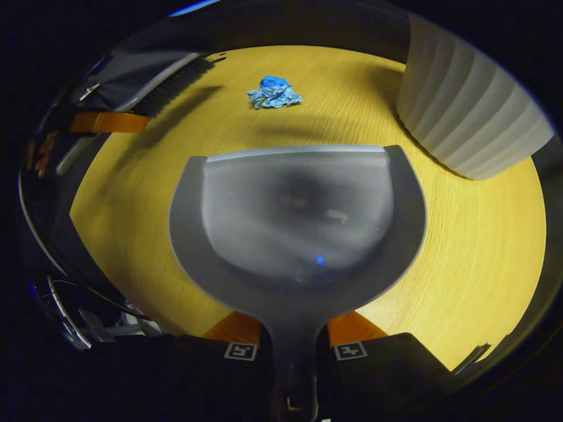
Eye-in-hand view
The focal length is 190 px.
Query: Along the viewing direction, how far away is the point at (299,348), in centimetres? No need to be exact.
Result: 8 cm
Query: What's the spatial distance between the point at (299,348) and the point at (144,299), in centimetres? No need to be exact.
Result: 23 cm
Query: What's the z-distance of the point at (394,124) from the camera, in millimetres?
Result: 189 mm
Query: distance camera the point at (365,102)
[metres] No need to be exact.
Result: 0.20 m
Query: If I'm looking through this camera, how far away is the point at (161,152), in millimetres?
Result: 235 mm
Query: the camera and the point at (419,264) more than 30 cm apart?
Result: no
